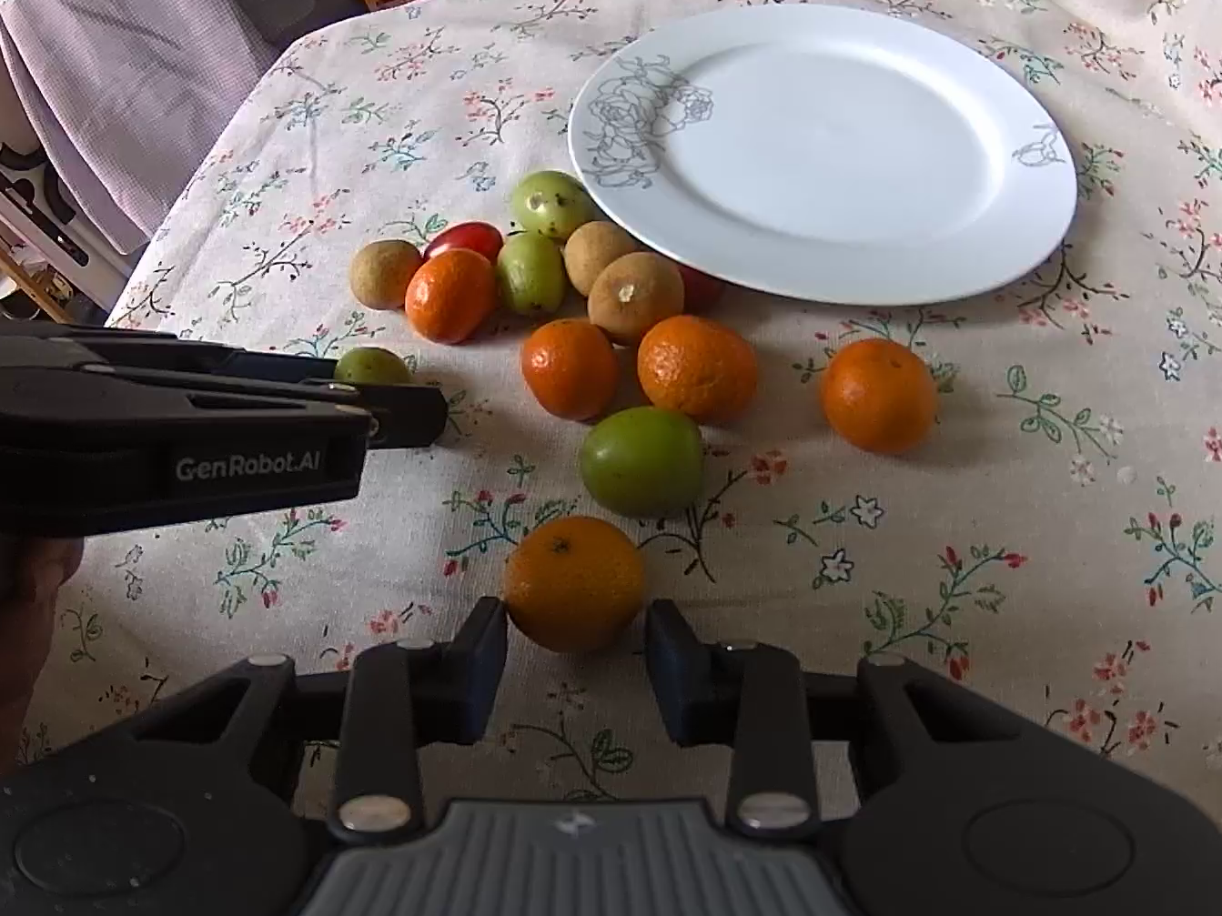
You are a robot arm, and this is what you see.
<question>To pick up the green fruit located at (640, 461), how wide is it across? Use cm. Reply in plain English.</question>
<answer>Just about 3.2 cm.</answer>
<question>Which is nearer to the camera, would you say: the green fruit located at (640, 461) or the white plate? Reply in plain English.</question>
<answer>Looks like the green fruit.</answer>
